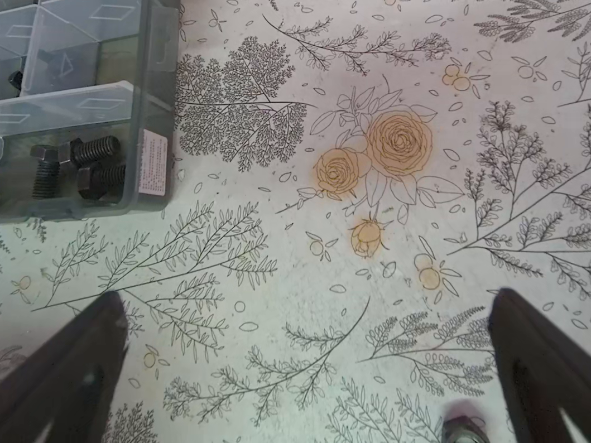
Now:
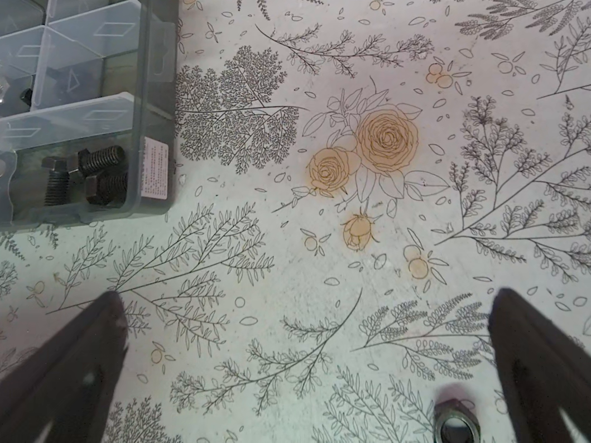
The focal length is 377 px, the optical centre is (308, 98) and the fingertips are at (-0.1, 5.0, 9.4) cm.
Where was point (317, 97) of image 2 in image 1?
[326, 94]
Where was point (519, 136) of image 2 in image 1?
[538, 145]
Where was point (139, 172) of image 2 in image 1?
[137, 167]
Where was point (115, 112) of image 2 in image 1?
[111, 101]
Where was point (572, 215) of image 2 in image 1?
out of view
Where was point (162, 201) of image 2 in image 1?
[160, 198]
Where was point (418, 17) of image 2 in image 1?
[435, 14]
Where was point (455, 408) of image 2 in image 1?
[466, 426]
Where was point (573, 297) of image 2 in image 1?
[590, 315]
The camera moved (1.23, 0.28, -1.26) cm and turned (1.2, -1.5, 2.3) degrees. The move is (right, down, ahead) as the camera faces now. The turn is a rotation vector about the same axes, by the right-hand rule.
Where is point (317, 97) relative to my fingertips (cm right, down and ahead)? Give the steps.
Same point in image 1: (326, 94)
Lens distortion: small
With the camera's turn undone = (326, 94) rotated by (-1.2, 1.5, -2.3) degrees = (336, 101)
Disparity in x = 336 - 317 = 19 px
Pixels from centre = 336 - 308 = 28 px
Depth = (focal length × move right - pixels from centre × move ahead) / disparity = (377 × 1.23 - 28 × (-1.26)) / 19 = (463.71 - (-35.28)) / 19 = 498.99 / 19 = 26.3 cm
Right of the camera = (x - centre x) × depth / focal length = (317 - 308) × 26.3 / 377 = 0.6 cm
Down from the camera = (y - centre y) × depth / focal length = (97 - 98) × 26.3 / 377 = -0.1 cm
From the fingertips = (right, down, depth) - fingertips = (0.6, -0.1, 26.3) - (-0.1, 5.0, 9.4) = (0.7, -5.1, 16.9) cm
If I closed now, would that point be between the fingertips? no
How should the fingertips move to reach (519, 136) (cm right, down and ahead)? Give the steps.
Same point in image 1: (538, 145)
Lens distortion: small
With the camera's turn undone = (538, 145) rotated by (-1.2, 1.5, -2.3) degrees = (554, 144)
Disparity in x = 554 - 519 = 35 px
Pixels from centre = 554 - 308 = 246 px
Depth = (focal length × move right - pixels from centre × move ahead) / disparity = (377 × 1.23 - 246 × (-1.26)) / 35 = (463.71 - (-309.96)) / 35 = 773.67 / 35 = 22.1 cm
Right of the camera = (x - centre x) × depth / focal length = (519 - 308) × 22.1 / 377 = 12.4 cm
Down from the camera = (y - centre y) × depth / focal length = (136 - 98) × 22.1 / 377 = 2.2 cm
From the fingertips = (right, down, depth) - fingertips = (12.4, 2.2, 22.1) - (-0.1, 5.0, 9.4) = (12.5, -2.8, 12.7) cm
If I closed now, would that point be between the fingertips? no
